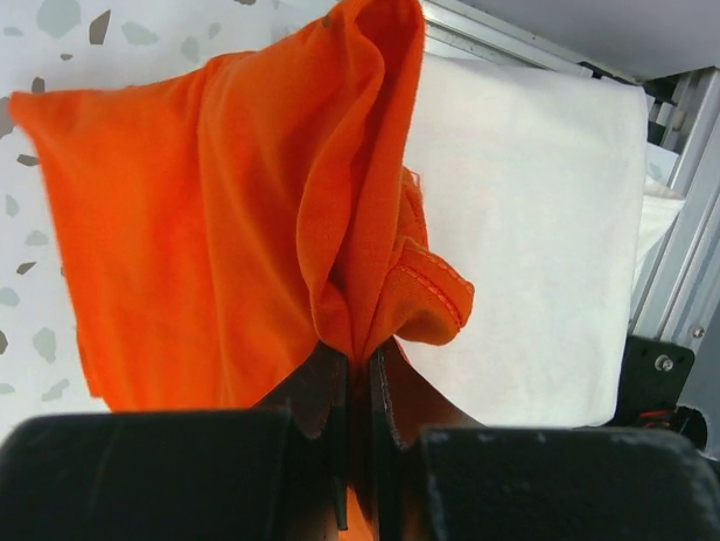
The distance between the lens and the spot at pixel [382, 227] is 12cm.
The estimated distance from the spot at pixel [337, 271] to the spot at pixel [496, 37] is 26cm.
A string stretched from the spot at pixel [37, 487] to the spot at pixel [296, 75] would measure 12cm.
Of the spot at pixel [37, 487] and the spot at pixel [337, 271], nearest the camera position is the spot at pixel [37, 487].
